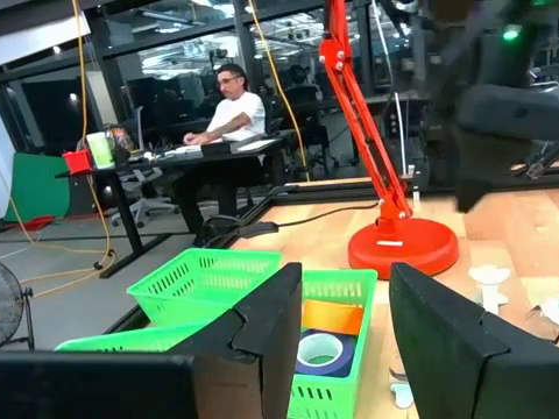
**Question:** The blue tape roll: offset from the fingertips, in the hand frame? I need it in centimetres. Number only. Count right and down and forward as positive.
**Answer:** [+0.0, +18.0, +19.4]

